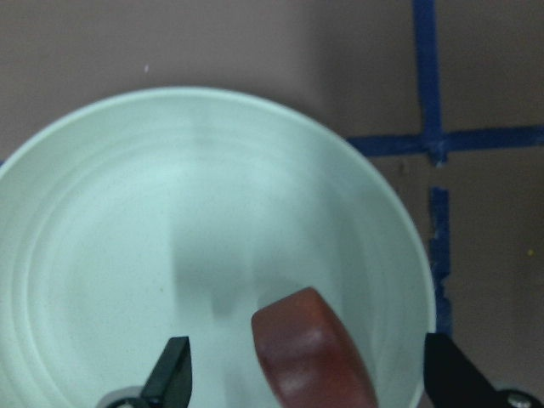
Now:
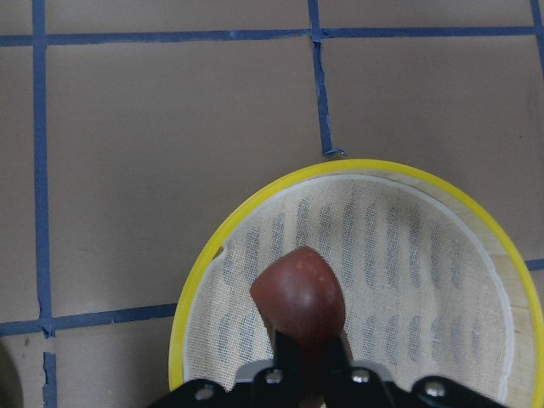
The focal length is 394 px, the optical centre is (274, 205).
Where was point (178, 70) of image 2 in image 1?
out of view
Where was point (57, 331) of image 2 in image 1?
[450, 155]
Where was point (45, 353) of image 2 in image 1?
[431, 189]
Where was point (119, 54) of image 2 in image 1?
out of view
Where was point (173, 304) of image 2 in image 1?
out of view
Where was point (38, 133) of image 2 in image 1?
out of view
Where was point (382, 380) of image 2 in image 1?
on the gripper
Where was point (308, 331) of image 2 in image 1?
moved
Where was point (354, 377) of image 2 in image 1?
on the gripper
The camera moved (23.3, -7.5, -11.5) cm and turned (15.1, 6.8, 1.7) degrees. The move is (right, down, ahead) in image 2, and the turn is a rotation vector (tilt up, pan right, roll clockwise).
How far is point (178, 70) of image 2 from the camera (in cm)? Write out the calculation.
In image 1: out of view, so can't triangulate
Depth ≈ 35.3 cm
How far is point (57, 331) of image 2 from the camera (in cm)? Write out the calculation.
In image 1: (450, 155)
Lens distortion: small
Corrected for the turn = (450, 155) rotated by (-15.1, -6.8, -1.7) degrees = (396, 255)
Parallax in x = 396 - 57 = 339 px
Pixels from centre = 396 - 274 = 122 px
Depth = (focal length × move right - pixels from centre × move ahead) / parallax = (394 × 23.3 - 122 × (-11.5)) / 339 = (9180.2 - (-1403)) / 339 = 10583.2 / 339 = 31.2 cm
